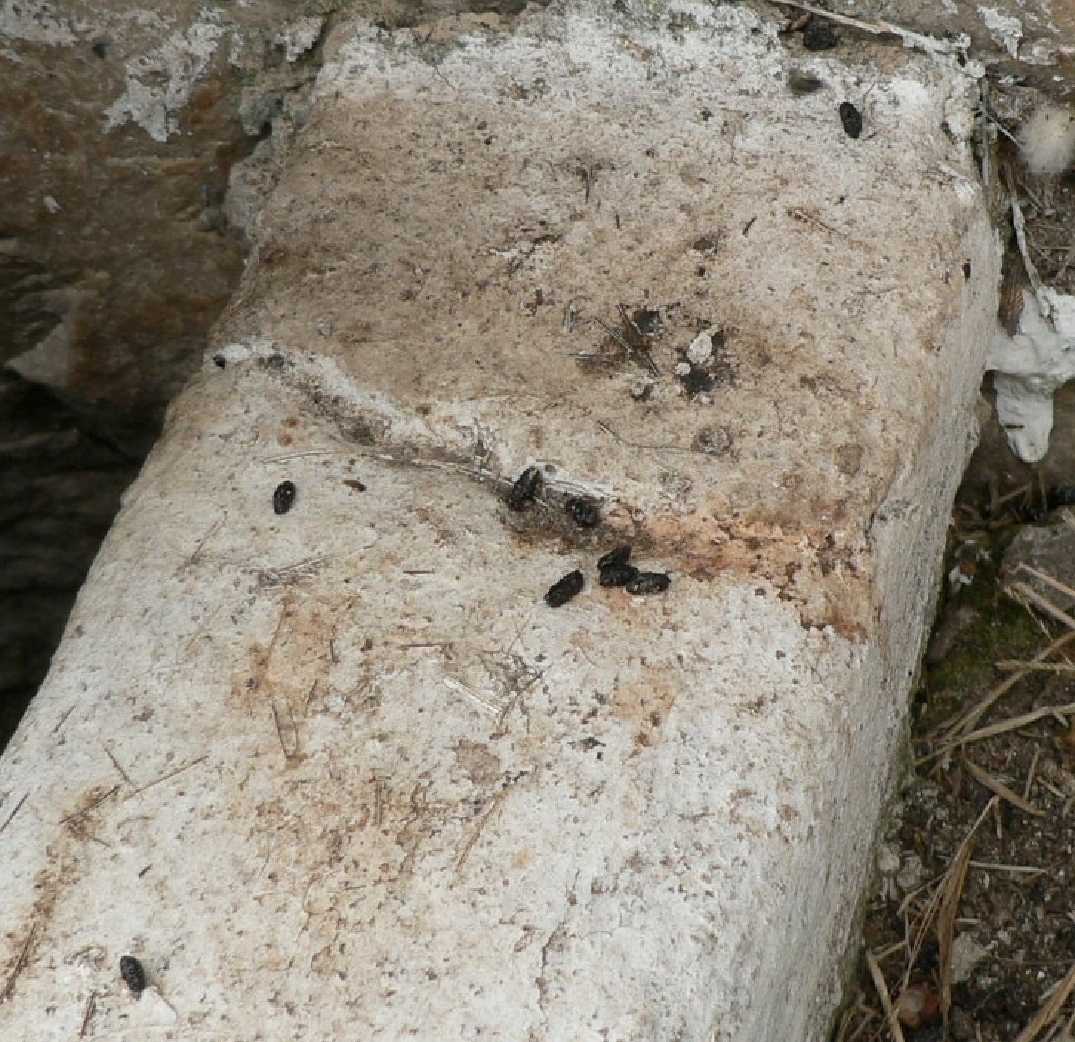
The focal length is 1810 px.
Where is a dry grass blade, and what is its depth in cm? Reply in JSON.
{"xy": [946, 909], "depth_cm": 46.9}
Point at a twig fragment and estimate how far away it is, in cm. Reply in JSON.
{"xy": [1000, 788], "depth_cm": 48.3}
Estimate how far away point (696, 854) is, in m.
0.368
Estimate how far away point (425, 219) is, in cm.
44.2
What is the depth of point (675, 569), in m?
0.396
